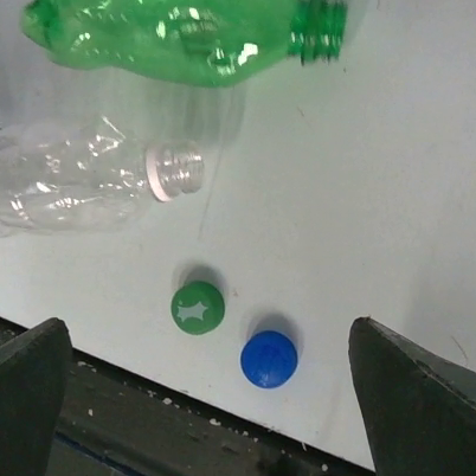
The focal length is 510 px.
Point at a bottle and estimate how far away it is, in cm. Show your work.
Pixel: (197, 33)
Edges: (26, 34), (342, 34)
Span in pixels = 342 - 26 = 316 px
Real span ≈ 15.4 cm
Depth = focal length * real span / span in pixels = 510 * 15.4 / 316 = 24.9 cm
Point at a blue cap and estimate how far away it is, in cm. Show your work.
Pixel: (267, 354)
Edges: (249, 379), (289, 339)
Span in pixels = sqrt((289 - 249)^2 + (379 - 339)^2) = 57 px
Real span ≈ 3.1 cm
Depth = focal length * real span / span in pixels = 510 * 3.1 / 57 = 27.7 cm
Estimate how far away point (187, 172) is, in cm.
26.6
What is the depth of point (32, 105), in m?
0.329
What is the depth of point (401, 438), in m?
0.107
